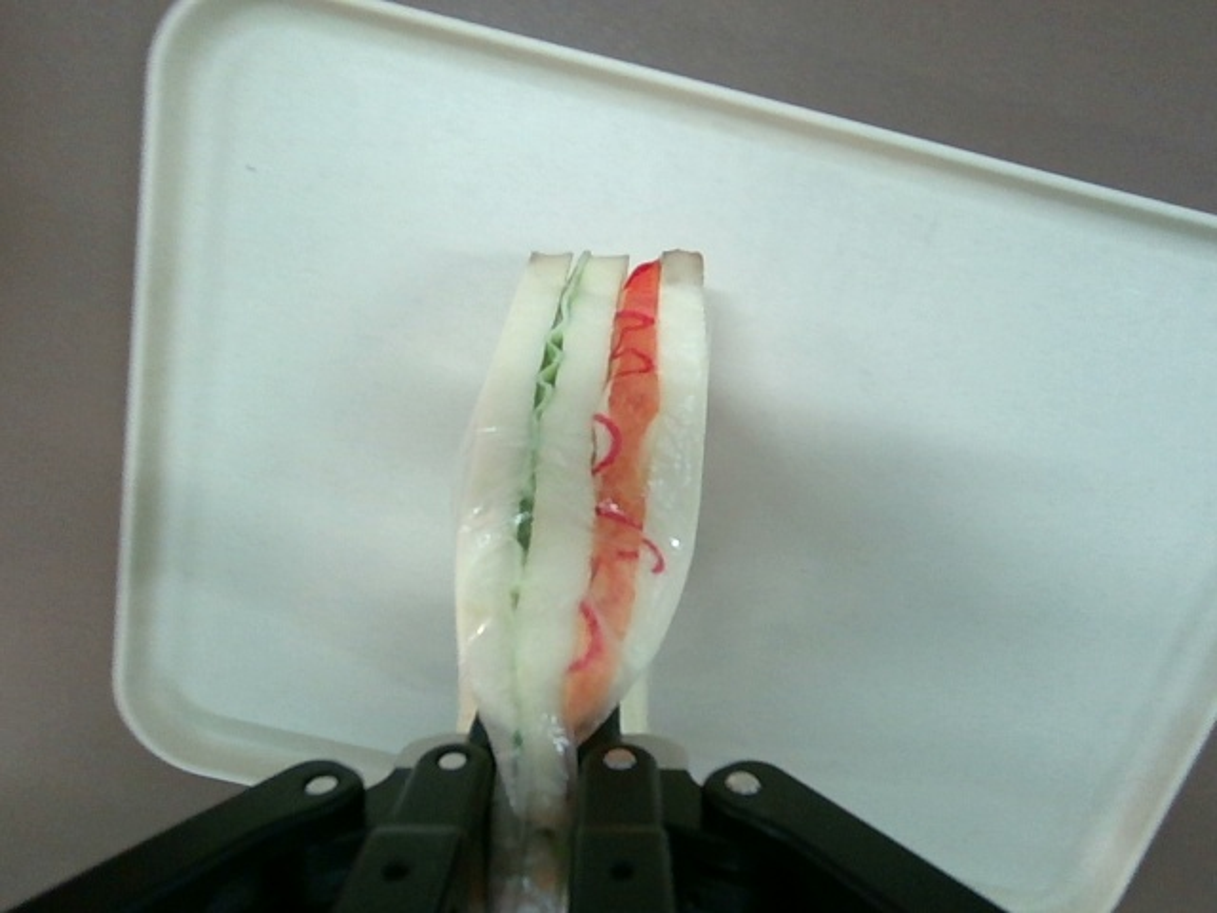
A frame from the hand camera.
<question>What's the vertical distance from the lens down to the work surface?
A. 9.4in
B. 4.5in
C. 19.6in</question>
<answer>A</answer>
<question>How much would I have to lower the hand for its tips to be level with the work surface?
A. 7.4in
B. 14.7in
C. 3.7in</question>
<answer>C</answer>
